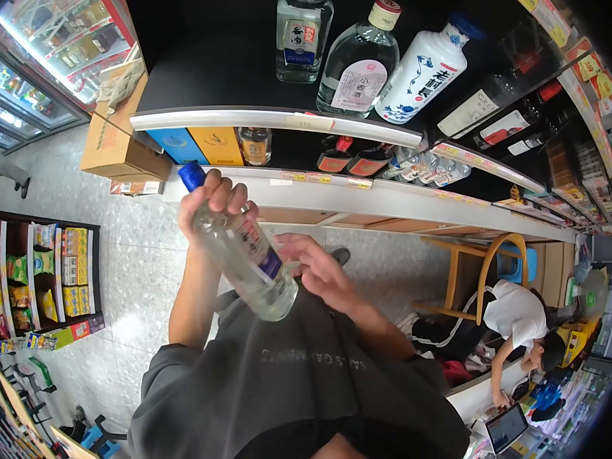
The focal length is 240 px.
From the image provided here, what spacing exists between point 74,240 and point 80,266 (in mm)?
178

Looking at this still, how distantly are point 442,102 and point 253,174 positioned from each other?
510 millimetres

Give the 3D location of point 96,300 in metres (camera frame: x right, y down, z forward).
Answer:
(-1.483, 0.519, 1.123)

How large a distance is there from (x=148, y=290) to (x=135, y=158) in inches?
47.54

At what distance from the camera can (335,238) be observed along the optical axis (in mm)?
1506

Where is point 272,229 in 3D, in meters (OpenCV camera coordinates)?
(-0.212, -0.001, 1.466)

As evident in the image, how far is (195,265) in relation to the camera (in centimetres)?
31.5

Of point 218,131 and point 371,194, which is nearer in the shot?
point 218,131

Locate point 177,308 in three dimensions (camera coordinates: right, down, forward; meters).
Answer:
(-0.213, 0.134, 0.337)

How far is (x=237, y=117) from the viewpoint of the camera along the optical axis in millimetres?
344

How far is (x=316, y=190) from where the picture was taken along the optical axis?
689 millimetres

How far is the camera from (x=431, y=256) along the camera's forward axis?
5.187ft

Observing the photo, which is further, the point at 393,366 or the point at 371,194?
the point at 371,194

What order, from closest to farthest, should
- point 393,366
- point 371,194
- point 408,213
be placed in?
point 393,366, point 371,194, point 408,213

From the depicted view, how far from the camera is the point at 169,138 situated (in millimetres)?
426

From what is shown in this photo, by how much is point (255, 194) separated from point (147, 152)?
0.342m

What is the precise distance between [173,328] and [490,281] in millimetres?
1362

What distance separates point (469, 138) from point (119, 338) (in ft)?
6.940

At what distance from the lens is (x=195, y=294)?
325 millimetres

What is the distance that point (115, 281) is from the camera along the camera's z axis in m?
1.247

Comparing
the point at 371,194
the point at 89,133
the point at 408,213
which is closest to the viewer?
the point at 89,133

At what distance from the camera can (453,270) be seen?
1.186 metres
